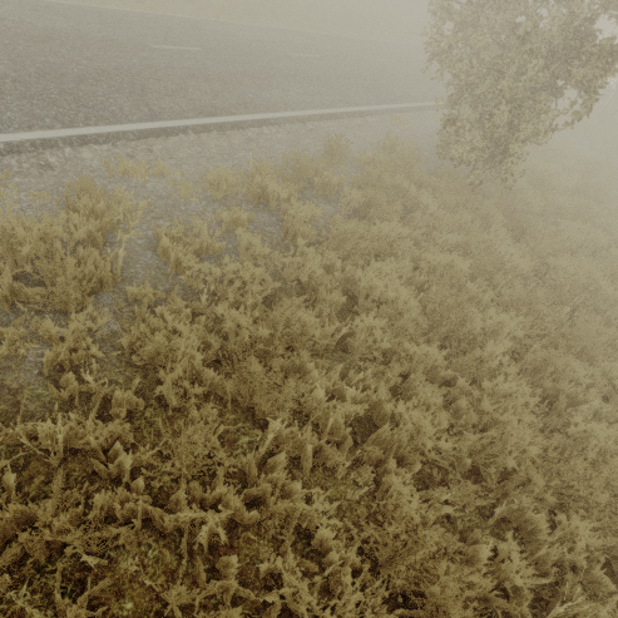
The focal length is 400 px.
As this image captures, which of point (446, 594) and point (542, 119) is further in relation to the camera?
point (542, 119)

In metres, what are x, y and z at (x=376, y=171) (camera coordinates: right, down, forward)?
(1.18, -2.46, 7.50)

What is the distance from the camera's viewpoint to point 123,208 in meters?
5.15

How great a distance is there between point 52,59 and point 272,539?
9.22m

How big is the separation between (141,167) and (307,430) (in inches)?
188

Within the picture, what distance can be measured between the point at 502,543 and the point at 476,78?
9.40 m

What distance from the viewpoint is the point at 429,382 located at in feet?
16.3

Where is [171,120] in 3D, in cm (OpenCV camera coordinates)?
(-256, -343, 743)

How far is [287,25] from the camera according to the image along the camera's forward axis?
18614 millimetres

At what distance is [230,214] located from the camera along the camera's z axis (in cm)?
560

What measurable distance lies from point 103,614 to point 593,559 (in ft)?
13.3

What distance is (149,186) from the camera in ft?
19.5

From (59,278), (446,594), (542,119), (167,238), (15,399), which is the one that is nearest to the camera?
(446,594)

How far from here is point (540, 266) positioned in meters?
7.69

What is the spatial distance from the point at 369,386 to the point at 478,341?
6.55 ft

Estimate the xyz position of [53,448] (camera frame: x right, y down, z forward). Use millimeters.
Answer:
(-2061, 1120, 3018)

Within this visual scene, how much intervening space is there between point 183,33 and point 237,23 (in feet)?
14.7

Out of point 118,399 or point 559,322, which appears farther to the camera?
point 559,322

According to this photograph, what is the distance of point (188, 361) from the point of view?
384 centimetres

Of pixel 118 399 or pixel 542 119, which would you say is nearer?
pixel 118 399

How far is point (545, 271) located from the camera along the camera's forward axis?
24.8ft

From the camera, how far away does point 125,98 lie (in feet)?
24.4

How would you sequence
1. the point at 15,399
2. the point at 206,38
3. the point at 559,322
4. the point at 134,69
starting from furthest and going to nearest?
the point at 206,38
the point at 134,69
the point at 559,322
the point at 15,399
